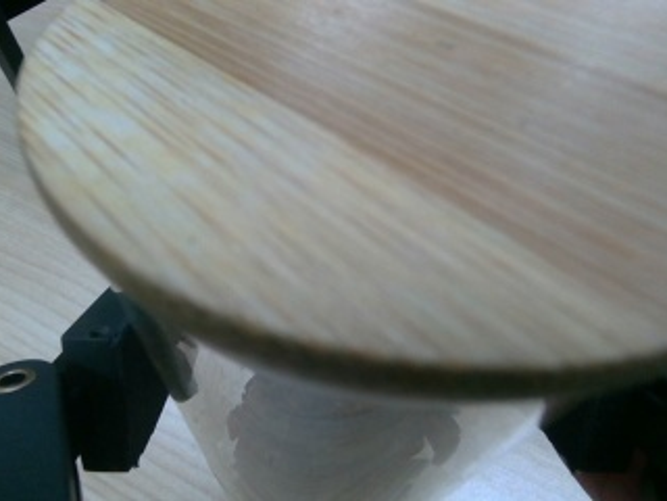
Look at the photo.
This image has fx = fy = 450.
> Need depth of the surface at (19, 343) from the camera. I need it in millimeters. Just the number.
208
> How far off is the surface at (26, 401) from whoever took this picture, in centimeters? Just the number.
5.8
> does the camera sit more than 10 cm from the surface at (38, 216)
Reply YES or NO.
YES
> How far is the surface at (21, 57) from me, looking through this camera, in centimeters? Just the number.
21.7
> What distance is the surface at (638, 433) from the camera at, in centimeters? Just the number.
7.3
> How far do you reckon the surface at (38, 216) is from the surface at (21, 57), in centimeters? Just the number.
8.9
